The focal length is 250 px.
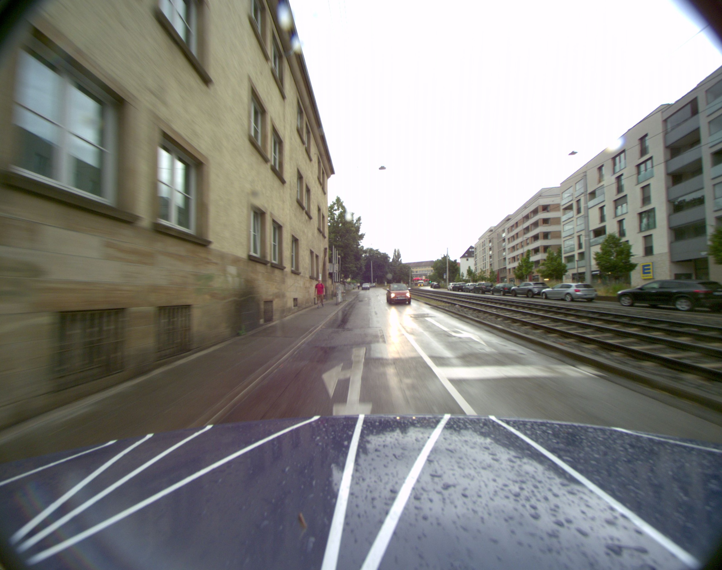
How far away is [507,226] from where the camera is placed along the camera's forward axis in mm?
72913

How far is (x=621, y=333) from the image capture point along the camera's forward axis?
716 cm

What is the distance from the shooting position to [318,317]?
39.4 ft

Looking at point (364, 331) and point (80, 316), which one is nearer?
point (80, 316)

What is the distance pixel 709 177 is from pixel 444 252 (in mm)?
47441

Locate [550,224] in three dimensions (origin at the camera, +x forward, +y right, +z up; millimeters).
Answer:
(52993, 39349, 13209)

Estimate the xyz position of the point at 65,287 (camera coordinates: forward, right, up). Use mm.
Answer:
(3115, -3644, 9)

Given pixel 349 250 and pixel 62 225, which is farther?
pixel 349 250

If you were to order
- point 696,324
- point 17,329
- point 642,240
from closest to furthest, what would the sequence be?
point 17,329, point 696,324, point 642,240

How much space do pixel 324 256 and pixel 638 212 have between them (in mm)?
37337

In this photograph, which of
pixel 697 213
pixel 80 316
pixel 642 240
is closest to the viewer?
pixel 80 316

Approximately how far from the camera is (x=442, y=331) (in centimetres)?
784

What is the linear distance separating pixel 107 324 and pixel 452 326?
8390mm

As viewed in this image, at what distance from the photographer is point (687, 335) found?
679 centimetres

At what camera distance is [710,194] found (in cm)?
2228

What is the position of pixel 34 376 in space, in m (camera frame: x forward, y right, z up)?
(2.80, -3.62, -0.97)

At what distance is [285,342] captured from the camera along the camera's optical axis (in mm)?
7020

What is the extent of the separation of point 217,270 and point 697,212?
39.4 m

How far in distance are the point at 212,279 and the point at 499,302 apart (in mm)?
15906

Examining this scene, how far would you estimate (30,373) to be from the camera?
9.08 feet

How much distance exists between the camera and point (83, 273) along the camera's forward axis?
3305mm

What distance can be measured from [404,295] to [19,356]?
17579 mm

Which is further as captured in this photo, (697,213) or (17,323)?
(697,213)
